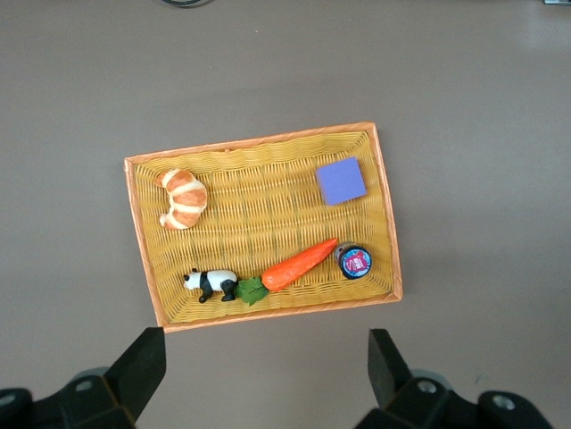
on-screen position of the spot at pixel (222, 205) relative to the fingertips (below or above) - above
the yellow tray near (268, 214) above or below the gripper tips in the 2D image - above
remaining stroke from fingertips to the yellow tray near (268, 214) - 43.6 cm
